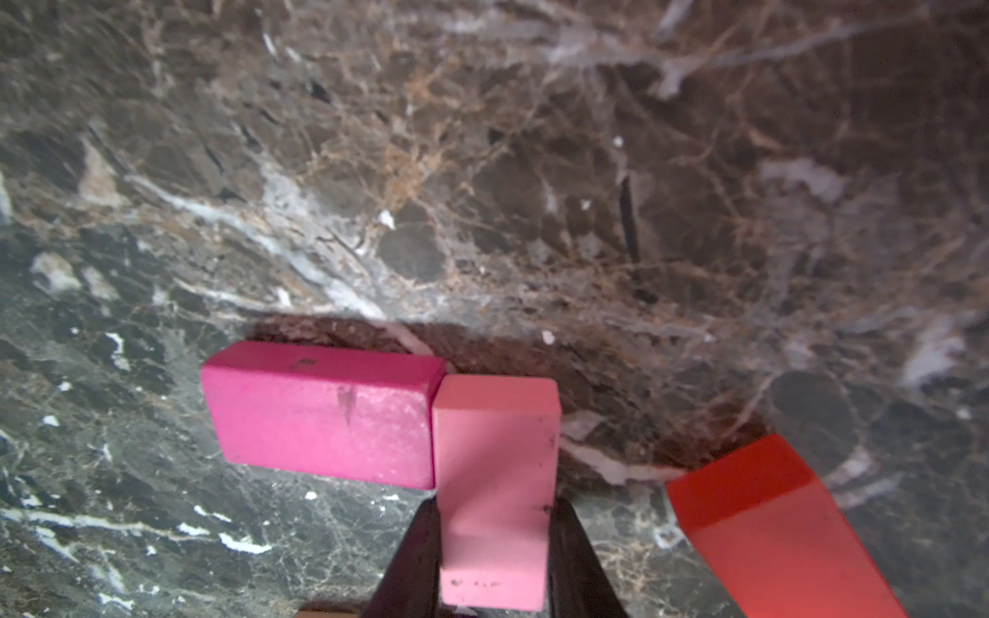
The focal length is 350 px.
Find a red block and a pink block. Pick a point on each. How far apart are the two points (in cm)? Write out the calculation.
Red block: at (767, 529), depth ≈ 7.7 cm
Pink block: at (317, 410), depth ≈ 8.4 cm
Gap across the image ≈ 10.6 cm
Depth gap = 8.4 - 7.7 = 0.7 cm
Total distance = sqrt(gap across the image^2 + depth gap^2) = sqrt(10.6^2 + 0.7^2) = 10.6 cm
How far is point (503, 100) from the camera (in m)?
0.070
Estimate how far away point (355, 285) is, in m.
0.088
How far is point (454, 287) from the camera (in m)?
0.085
